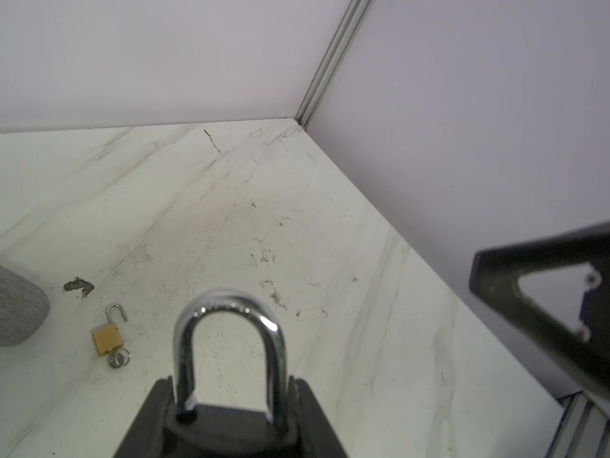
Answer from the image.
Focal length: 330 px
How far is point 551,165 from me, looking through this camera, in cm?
I'd say 61.7 cm.

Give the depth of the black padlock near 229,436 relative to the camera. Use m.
The camera is 0.076 m from the black padlock near 229,436.

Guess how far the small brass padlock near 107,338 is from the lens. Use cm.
31.1 cm, roughly.

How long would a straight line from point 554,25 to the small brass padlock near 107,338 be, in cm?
~73.5 cm

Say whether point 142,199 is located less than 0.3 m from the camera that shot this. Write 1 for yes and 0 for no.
0

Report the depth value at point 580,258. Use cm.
14.2 cm from the camera.

